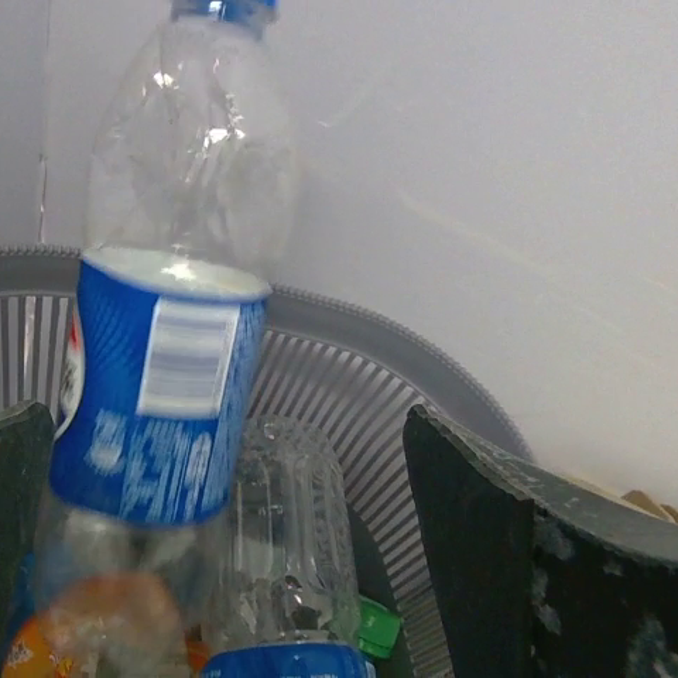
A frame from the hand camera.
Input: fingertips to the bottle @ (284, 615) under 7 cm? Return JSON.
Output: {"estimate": false}
